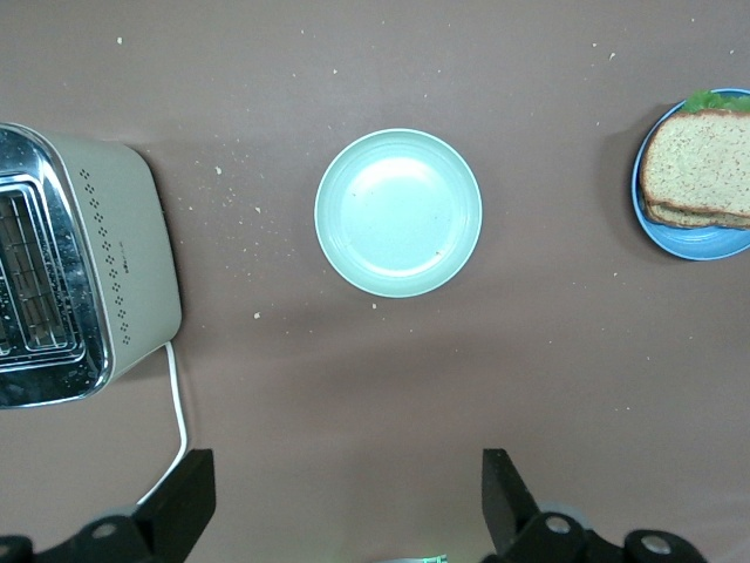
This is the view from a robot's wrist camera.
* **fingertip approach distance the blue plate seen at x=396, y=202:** 40 cm
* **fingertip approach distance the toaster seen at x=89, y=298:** 24 cm
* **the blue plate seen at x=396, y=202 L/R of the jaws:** right
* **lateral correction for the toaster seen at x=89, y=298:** left
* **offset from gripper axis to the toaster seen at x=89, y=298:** left by 24 cm; up by 3 cm
